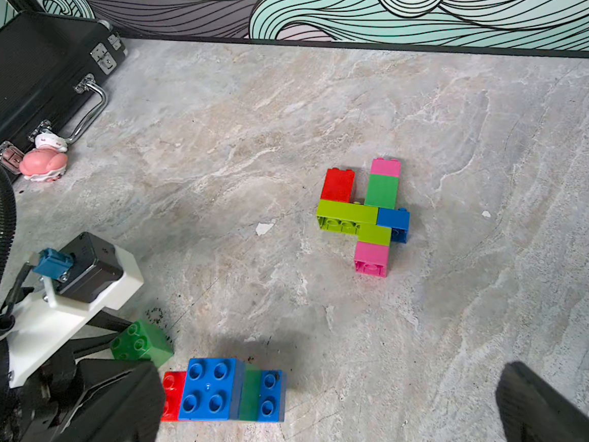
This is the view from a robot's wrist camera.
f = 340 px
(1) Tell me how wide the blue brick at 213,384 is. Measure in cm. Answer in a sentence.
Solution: For the blue brick at 213,384, the width is 3.5 cm.
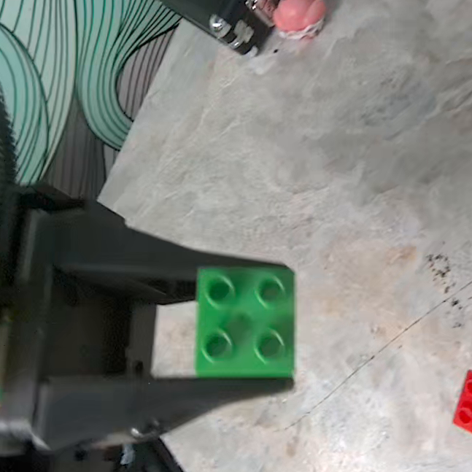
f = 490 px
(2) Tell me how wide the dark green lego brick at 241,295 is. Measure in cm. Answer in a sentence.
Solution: For the dark green lego brick at 241,295, the width is 3.1 cm.
